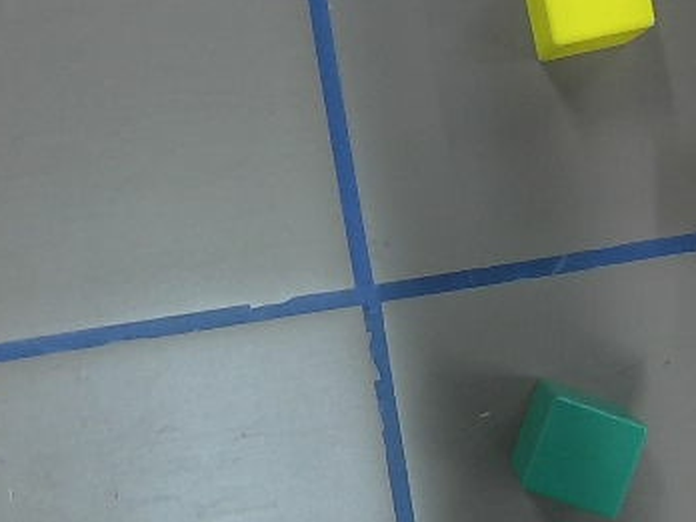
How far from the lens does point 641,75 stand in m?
0.48

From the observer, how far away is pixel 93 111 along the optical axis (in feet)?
1.62

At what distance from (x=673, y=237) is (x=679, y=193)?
0.02m

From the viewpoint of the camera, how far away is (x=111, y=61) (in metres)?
0.49

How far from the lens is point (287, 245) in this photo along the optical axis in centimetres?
49.5

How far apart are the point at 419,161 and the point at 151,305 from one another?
0.530 ft

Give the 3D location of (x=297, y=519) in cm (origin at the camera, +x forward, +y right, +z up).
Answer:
(50.2, -2.7, -14.0)

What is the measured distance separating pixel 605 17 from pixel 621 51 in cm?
5.4

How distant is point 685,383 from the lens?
491 millimetres

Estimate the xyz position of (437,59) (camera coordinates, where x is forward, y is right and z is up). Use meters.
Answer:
(0.487, 0.047, 0.106)

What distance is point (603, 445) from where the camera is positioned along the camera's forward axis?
0.44 metres

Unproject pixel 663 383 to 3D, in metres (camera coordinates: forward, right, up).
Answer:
(0.491, 0.170, -0.066)

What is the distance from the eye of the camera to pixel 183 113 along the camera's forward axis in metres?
0.49

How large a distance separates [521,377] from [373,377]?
80 millimetres

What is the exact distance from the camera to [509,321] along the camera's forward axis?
493 millimetres

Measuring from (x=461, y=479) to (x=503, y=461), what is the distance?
25mm

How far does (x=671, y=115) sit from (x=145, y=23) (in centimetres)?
28.1

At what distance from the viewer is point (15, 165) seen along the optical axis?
1.635ft
